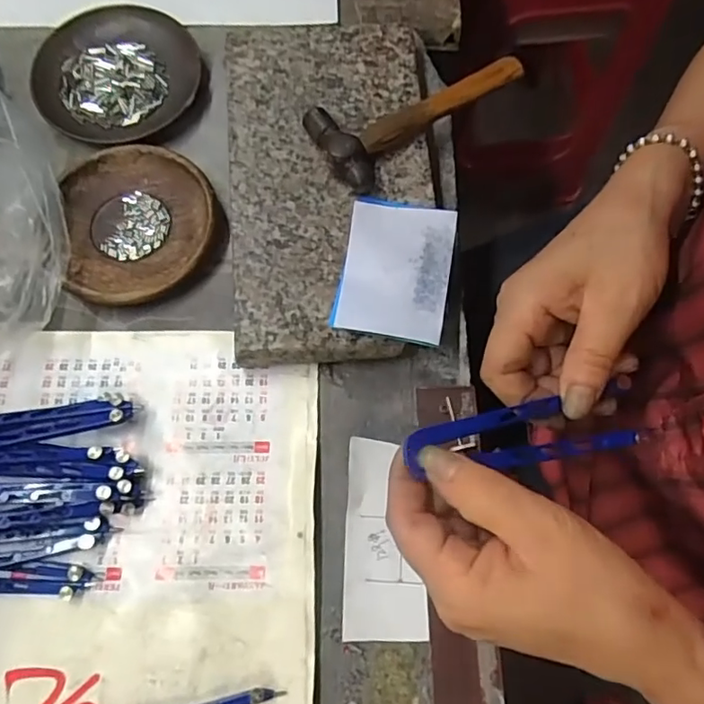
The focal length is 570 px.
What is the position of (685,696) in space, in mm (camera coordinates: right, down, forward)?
(125, 129, 215)

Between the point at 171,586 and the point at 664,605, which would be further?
the point at 171,586

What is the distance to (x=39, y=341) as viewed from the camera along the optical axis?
36.5 centimetres

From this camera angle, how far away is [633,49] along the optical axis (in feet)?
2.64

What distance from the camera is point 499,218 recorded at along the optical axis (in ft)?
3.57

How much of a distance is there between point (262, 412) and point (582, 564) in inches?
7.98

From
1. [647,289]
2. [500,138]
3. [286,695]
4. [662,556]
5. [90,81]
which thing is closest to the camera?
[647,289]

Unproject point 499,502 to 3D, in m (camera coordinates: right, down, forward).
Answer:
(0.058, 0.059, 0.227)

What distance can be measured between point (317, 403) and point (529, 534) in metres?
0.17

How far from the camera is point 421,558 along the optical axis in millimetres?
231

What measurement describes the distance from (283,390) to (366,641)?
151mm

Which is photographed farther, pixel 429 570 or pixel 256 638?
pixel 256 638

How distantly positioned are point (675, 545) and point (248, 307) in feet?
0.92

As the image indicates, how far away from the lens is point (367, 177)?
360mm

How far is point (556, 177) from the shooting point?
40.55 inches

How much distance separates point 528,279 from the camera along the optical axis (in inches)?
10.59

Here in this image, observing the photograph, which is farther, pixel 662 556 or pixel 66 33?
pixel 66 33

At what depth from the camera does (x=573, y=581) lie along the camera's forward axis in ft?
0.69

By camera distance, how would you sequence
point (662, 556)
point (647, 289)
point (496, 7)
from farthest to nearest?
point (496, 7) > point (662, 556) > point (647, 289)

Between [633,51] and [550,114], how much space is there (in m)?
0.13

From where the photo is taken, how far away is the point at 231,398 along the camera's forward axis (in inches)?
14.01

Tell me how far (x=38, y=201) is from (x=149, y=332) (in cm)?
10.5

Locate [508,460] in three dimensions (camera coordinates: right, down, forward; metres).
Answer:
(0.071, 0.049, 0.260)
